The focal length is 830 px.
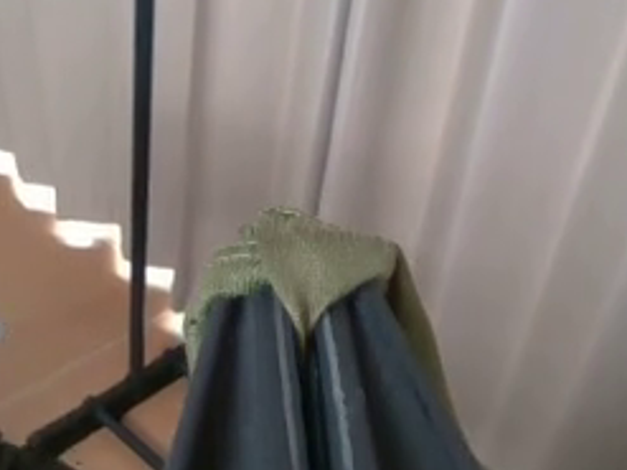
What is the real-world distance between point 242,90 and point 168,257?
0.420 metres

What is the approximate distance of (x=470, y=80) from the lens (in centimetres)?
89.4

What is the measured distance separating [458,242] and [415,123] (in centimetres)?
14.5

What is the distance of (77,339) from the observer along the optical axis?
4.498ft

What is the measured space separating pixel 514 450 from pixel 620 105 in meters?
0.457

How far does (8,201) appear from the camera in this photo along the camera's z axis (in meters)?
1.670

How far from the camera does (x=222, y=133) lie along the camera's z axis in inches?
47.38

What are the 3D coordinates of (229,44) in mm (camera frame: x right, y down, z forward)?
(-113, -251, 1124)

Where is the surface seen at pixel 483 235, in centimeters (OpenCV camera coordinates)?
(18.9, 0.2, 96.1)

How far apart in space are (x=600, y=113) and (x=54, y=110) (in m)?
0.978

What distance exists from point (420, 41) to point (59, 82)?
2.502 feet

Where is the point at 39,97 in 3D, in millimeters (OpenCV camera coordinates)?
(-503, -250, 1506)

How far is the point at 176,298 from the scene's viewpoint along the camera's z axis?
4.694 ft

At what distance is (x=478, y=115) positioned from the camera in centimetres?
88.3

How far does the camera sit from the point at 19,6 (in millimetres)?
1429

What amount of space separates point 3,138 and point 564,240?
1.177m

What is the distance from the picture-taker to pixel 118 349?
1.358m

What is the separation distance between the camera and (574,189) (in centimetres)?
92.1
